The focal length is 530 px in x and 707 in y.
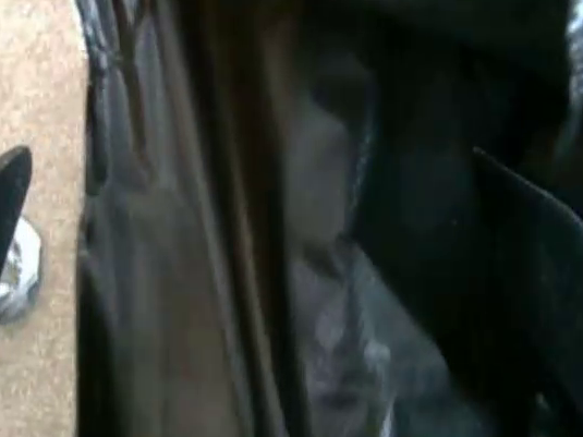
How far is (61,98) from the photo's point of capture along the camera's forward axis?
0.352 m

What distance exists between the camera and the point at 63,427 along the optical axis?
31.3cm

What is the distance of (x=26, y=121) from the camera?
1.117 ft

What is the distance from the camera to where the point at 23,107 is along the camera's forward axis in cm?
34.2
